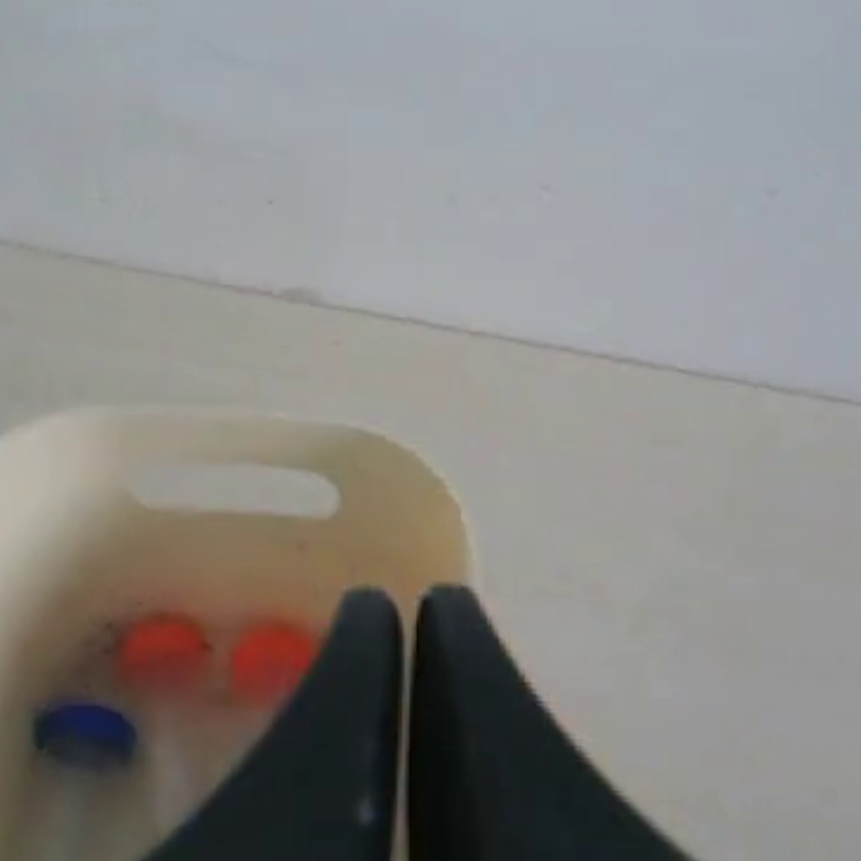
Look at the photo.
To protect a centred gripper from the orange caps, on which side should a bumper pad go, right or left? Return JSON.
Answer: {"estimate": "left"}
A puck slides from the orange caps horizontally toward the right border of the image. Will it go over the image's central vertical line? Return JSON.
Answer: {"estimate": "yes"}
